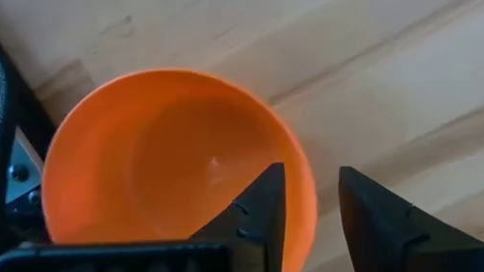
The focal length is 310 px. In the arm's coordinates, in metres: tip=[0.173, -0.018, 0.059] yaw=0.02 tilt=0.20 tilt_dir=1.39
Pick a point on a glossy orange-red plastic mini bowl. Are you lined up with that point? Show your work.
Glossy orange-red plastic mini bowl: at (164, 165)
Spot straight below the gripper: (301, 139)
Offset right in the picture ≈ -0.075 m
Offset up in the picture ≈ -0.012 m
Picture right, in the arm's axes = (cos(yaw), sin(yaw)) = (cos(0.02), sin(0.02)) = (1.000, 0.020)
Picture up, in the arm's axes = (-sin(yaw), cos(yaw)) = (-0.020, 1.000)
Move = offset right · picture right + offset up · picture up = -0.075 · (1.000, 0.020) + (-0.012) · (-0.020, 1.000) = (-0.075, -0.013) m
Target = tip + move = (0.173, -0.018) + (-0.075, -0.013) = (0.098, -0.031) m
Distance to move = √((-0.075)² + (-0.013)²) = 0.076 m
Lined up (within 0.02 m)? 0.076 ≥ 0.02, so no
